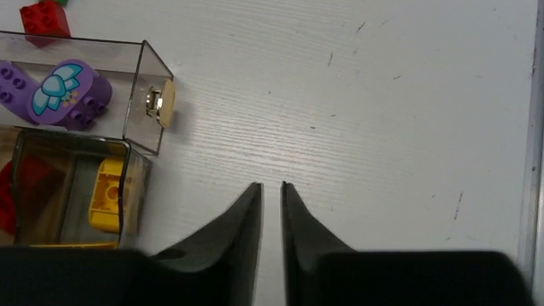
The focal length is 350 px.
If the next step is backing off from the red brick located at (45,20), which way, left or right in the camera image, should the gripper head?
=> right
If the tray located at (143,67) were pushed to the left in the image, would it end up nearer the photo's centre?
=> no
